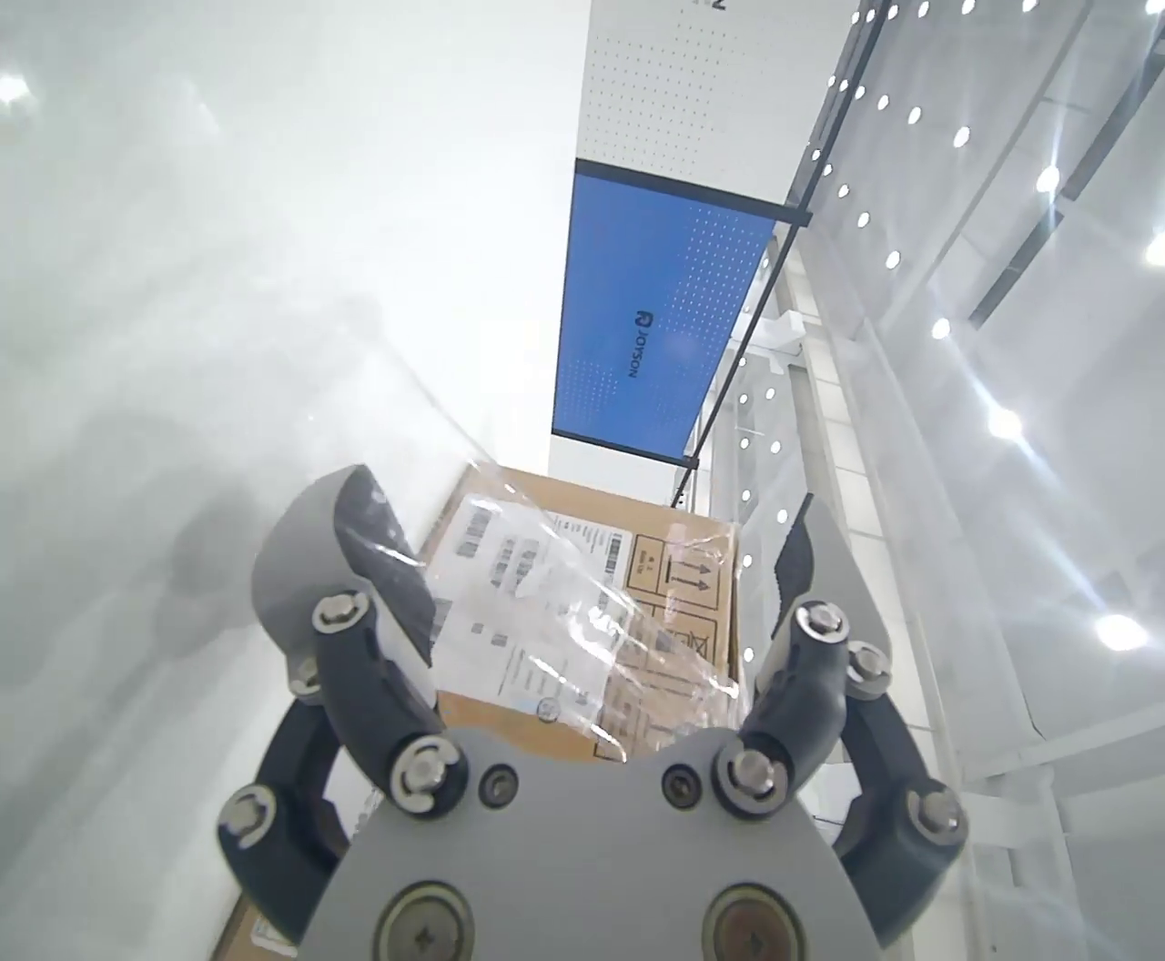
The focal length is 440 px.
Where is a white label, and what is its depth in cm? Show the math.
Location: (523, 632)
Edge pixels: (499, 704), (547, 515)
Apparent size = √((547 − 499)² + (704 − 515)²) = 195 px
True size ≈ 9.8 cm
Distance from the camera = focal length × true size ÷ apparent size = 440 × 9.8 ÷ 195 = 22.1 cm
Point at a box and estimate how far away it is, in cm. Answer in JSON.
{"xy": [669, 559], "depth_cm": 23.7}
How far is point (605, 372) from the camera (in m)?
2.399
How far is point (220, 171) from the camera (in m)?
0.079
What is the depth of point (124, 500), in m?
0.078
